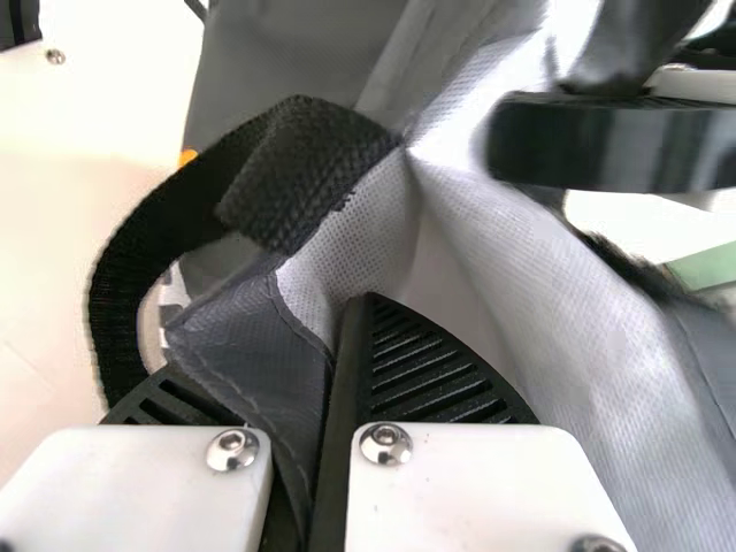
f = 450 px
- Work out how far pixel (145, 113) is from the camera's viewpoint. [inches]
- About 16.7 inches
- Work out how far pixel (28, 403) is from the camera's viewpoint. [inches]
- About 12.4 inches
- Work out how far pixel (45, 326) is from the camera's viewpoint. [inches]
- About 13.2 inches
